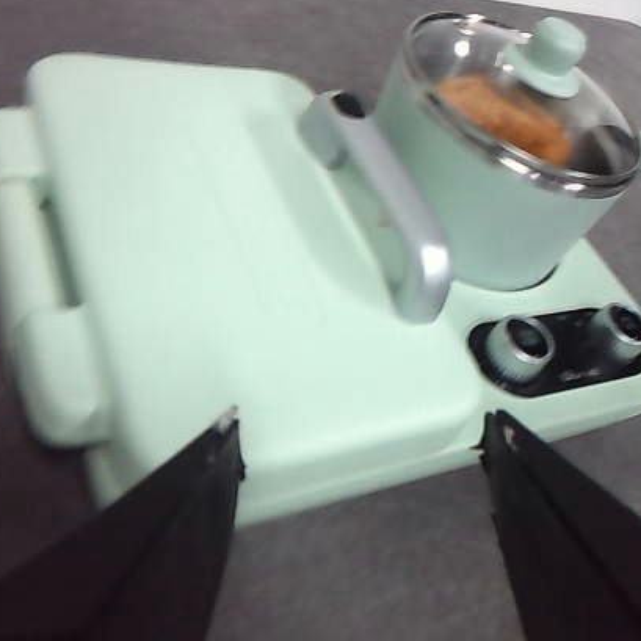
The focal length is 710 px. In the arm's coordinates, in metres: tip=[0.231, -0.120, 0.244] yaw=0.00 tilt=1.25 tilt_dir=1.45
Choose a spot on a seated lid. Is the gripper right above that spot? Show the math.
Seated lid: at (528, 96)
Going straight down, the gripper lands: below the picture
Gap right in the picture ≈ 0.122 m
Gap up in the picture ≈ 0.315 m
Picture right, in the arm's axes = (cos(yaw), sin(yaw)) = (cos(0.00), sin(0.00)) = (1.000, 0.000)
Picture up, in the arm's axes = (-sin(yaw), cos(yaw)) = (0.000, 1.000)
Move = gap right × picture right + gap up × picture up = 0.122 × (1.000, 0.000) + 0.315 × (0.000, 1.000) = (0.122, 0.315) m
Goal = tip + move = (0.231, -0.120) + (0.122, 0.315) = (0.353, 0.195) m
Distance to move = √(0.122² + 0.315²) = 0.338 m
Lined up (within 0.02 m)? 0.338 ≥ 0.02, so no
